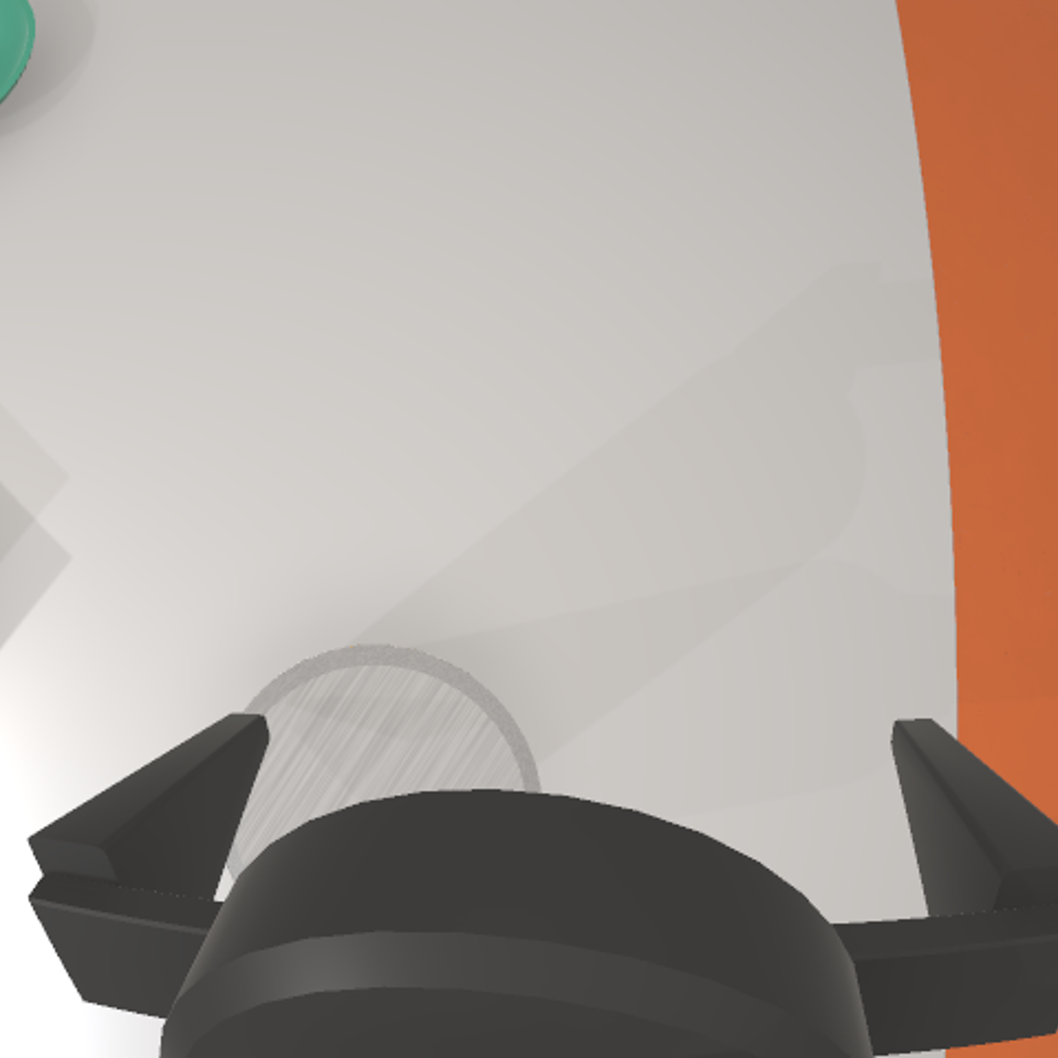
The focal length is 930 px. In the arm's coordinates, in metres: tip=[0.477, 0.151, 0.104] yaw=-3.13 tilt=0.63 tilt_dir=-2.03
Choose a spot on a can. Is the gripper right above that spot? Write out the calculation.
Can: pixel (373, 739)
Going straight down, the gripper lands at: (465, 709)
Error right in the image ≈ -0.032 m
Error up in the image ≈ -0.002 m
Image right, in the arm's axes = (cos(yaw), sin(yaw)) = (cos(-3.13), sin(-3.13)) = (-1.000, -0.012)
Image up, in the arm's axes = (-sin(yaw), cos(yaw)) = (0.012, -1.000)
Move = error right × image right + error up × image up = -0.032 × (-1.000, -0.012) + (-0.002) × (0.012, -1.000) = (0.032, 0.002) m
New position = tip + move = (0.477, 0.151) + (0.032, 0.002) = (0.509, 0.153) m
Distance to move = √(0.032² + 0.002²) = 0.032 m
Lined up (within 0.02 m)? 0.032 ≥ 0.02, so no
